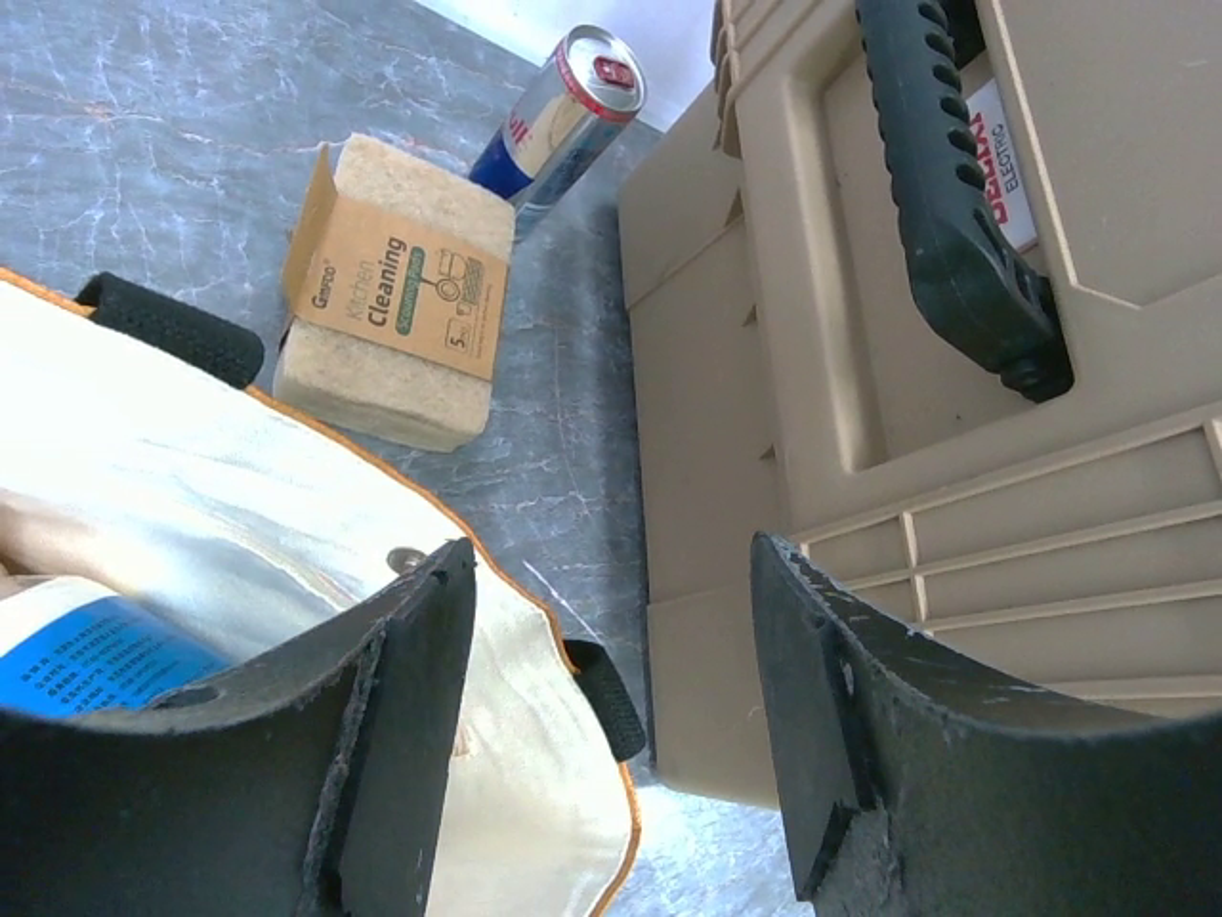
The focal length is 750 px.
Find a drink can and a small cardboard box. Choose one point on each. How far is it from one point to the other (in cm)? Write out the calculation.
Drink can: pixel (569, 104), depth ~ 38.2 cm
Small cardboard box: pixel (392, 297), depth ~ 37.0 cm
Offset across the image ~ 13.4 cm
Depth offset = 38.2 - 37.0 = 1.2 cm
Straight-line distance = sqrt(offset across the image**2 + depth offset**2) = sqrt(13.4**2 + 1.2**2) = 13.5 cm
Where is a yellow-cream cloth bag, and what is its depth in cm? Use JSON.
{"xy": [231, 516], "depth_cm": 20.4}
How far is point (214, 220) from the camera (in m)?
0.38
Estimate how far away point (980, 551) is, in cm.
21.2
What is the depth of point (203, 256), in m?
0.37
